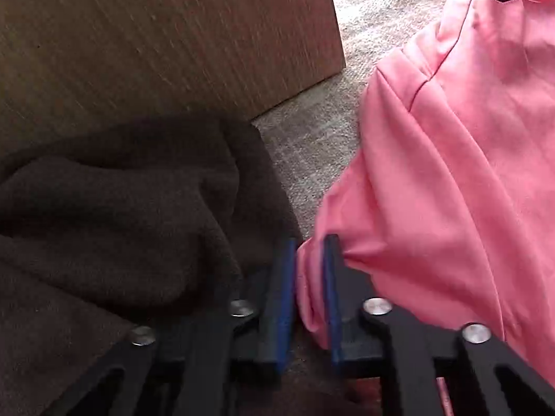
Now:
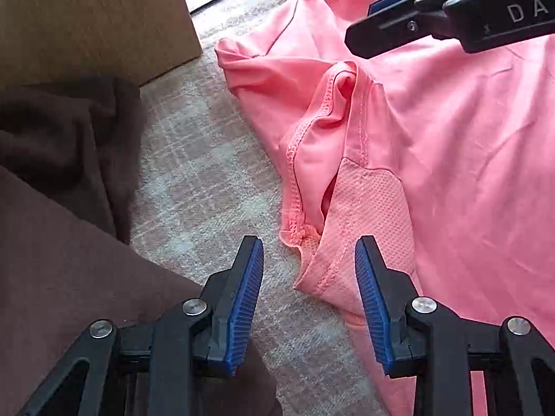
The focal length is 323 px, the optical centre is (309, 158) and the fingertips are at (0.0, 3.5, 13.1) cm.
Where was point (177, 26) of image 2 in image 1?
[316, 30]
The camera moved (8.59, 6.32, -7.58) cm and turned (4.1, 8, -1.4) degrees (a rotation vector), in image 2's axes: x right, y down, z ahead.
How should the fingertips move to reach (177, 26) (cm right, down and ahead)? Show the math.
Same point in image 1: (316, 30)
Lens distortion: too large to triangulate
Depth: about 21.8 cm
Right of the camera: about -10.2 cm
Down from the camera: about -10.2 cm
Offset = (right, down, depth) - fingertips = (-10.2, -10.2, 21.8) - (0.0, 3.5, 13.1) = (-10.2, -13.7, 8.7) cm
Between the fingers? no
